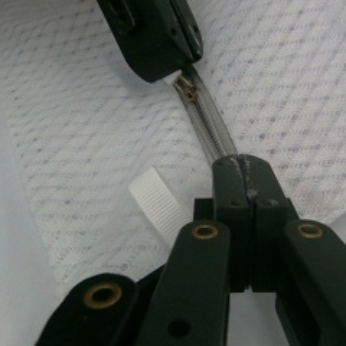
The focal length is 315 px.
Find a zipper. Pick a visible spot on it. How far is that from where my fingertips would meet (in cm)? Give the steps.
Where the fingertips would meet: at (244, 190), depth ≈ 11.2 cm
Zipper: at (208, 130), depth ≈ 12.5 cm
Forward = object depth - fingertip depth = 12.5 - 11.2 = 1.3 cm
Right of the fingertips ≈ -1.3 cm
Down from the fingertips ≈ -2.3 cm
Distance = √(forward² + right² + down²) = √(1.3² + (-1.3)² + (-2.3)²) = 2.9 cm
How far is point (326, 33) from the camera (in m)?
0.136
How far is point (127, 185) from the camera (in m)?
0.123
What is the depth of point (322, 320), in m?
0.052
